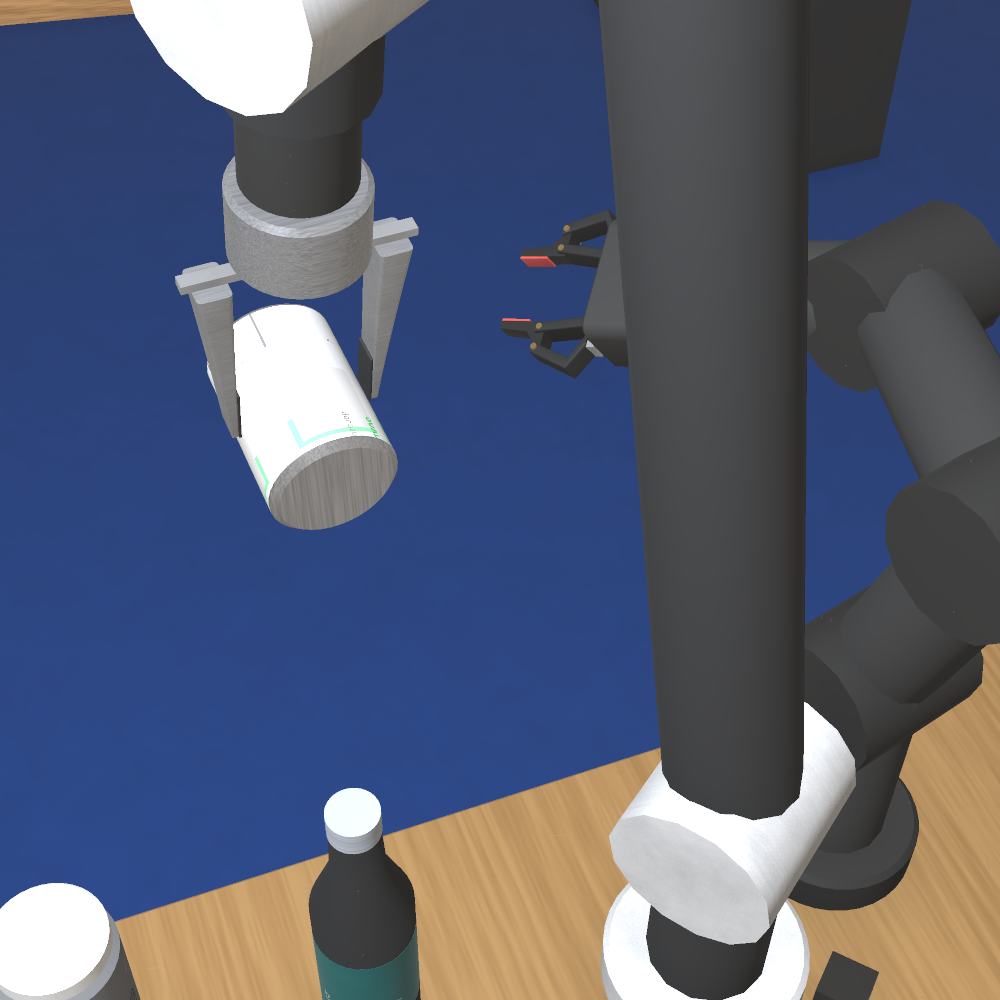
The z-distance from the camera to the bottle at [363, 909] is 0.91 m.
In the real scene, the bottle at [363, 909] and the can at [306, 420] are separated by 0.27 m, point to point.
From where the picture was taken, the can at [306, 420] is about 0.88 m away.
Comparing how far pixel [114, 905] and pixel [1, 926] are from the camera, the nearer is pixel [1, 926].
